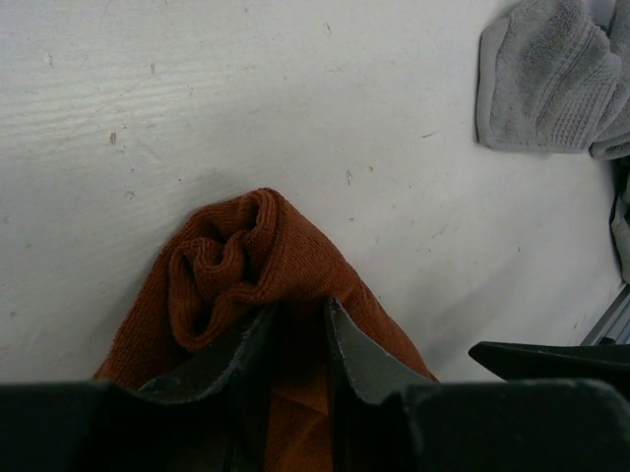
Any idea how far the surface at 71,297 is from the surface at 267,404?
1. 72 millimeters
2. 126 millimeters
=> 1
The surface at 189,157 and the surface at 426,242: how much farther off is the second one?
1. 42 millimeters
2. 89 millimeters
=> 2
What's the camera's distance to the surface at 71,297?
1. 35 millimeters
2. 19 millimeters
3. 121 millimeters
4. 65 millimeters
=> 3
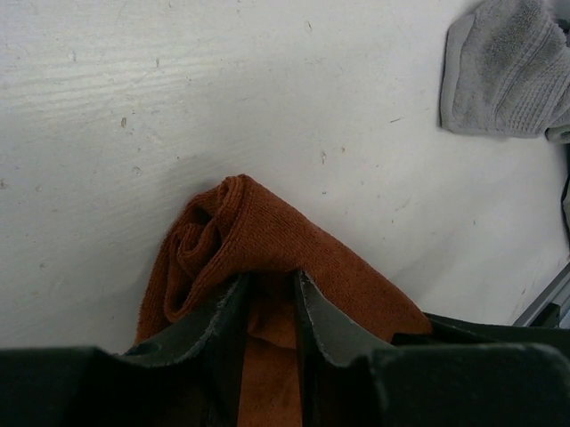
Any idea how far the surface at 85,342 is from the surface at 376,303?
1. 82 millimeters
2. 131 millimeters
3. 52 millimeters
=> 2
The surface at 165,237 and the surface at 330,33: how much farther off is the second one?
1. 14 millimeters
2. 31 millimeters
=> 2
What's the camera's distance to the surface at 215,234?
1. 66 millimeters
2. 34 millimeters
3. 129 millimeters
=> 3
